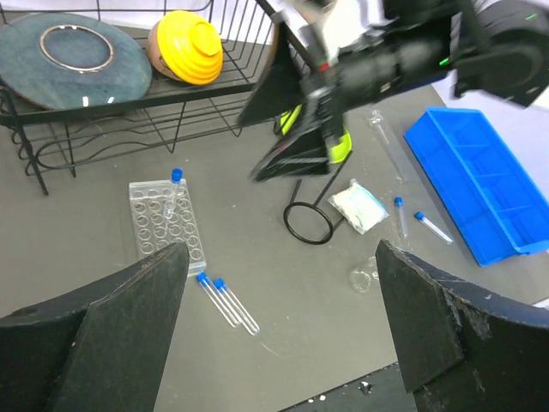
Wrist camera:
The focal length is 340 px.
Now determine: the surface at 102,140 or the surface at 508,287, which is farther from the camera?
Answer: The surface at 508,287.
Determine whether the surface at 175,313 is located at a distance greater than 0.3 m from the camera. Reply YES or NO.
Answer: NO.
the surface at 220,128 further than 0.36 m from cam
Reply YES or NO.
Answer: YES.
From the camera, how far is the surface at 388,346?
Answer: 0.496 m.
